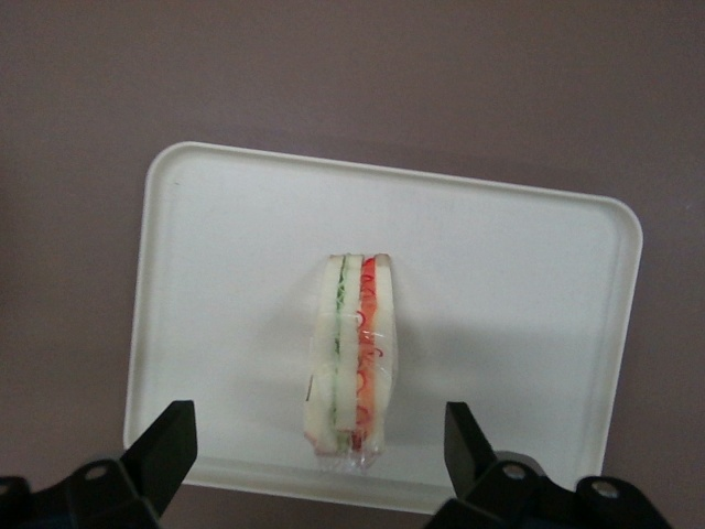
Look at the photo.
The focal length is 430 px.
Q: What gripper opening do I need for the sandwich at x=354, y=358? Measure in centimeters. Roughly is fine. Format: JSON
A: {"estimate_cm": 5}
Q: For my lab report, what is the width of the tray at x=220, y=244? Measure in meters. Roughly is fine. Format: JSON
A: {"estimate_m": 0.26}
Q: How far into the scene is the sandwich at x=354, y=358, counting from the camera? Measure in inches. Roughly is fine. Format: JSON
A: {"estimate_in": 10}
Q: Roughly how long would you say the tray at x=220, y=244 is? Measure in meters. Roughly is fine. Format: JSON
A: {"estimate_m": 0.38}
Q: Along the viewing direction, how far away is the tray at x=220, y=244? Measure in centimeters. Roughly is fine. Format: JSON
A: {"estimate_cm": 33}
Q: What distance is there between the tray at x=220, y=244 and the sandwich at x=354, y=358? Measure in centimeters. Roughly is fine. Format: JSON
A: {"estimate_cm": 15}
